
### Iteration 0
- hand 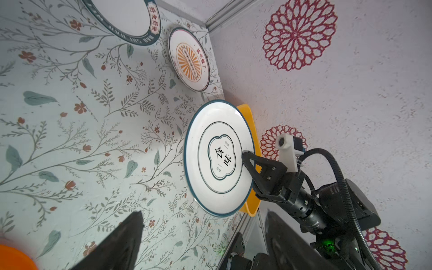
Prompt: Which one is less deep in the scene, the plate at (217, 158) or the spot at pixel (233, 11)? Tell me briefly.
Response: The plate at (217, 158), I think.


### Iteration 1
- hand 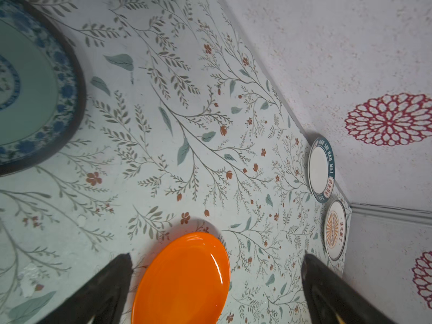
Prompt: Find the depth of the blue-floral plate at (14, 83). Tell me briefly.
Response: 16.3 centimeters from the camera.

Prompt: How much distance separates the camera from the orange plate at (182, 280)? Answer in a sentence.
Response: Its depth is about 25.8 centimeters.

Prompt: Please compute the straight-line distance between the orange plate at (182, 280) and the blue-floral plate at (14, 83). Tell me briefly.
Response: About 27.9 centimeters.


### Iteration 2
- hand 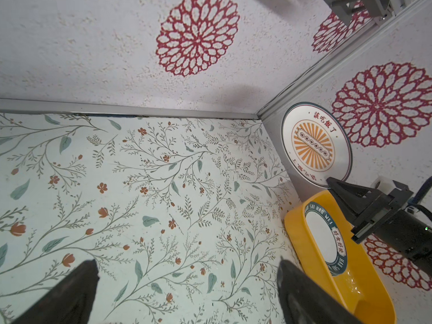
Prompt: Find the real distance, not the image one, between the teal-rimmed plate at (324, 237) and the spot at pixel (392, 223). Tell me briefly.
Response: Estimated: 27.9 centimeters.

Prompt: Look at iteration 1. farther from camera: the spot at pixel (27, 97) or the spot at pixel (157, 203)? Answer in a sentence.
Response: The farther one is the spot at pixel (157, 203).


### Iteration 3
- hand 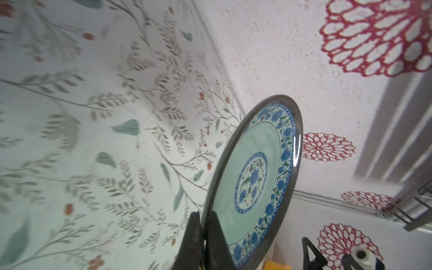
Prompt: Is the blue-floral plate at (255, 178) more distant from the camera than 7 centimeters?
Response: yes

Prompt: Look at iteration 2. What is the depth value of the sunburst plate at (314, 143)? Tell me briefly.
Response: 45.9 centimeters.

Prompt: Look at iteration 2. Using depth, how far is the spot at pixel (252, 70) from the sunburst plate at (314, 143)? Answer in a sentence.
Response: The distance is about 24.6 centimeters.


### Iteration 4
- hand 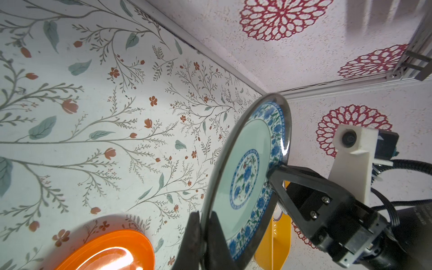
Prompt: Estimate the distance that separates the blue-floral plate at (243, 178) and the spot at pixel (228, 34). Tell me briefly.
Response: roughly 36.9 centimeters

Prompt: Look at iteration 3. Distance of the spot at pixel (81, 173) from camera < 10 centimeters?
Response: no

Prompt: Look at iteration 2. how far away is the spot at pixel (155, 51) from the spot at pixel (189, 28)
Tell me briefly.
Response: Around 7.2 centimeters, point to point.

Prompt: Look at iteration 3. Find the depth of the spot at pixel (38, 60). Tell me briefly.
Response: Close to 11.9 centimeters.

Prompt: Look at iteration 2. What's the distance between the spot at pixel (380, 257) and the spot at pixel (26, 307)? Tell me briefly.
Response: About 82.9 centimeters, straight-line.

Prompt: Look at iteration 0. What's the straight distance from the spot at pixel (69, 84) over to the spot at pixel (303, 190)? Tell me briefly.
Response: Just about 43.5 centimeters.

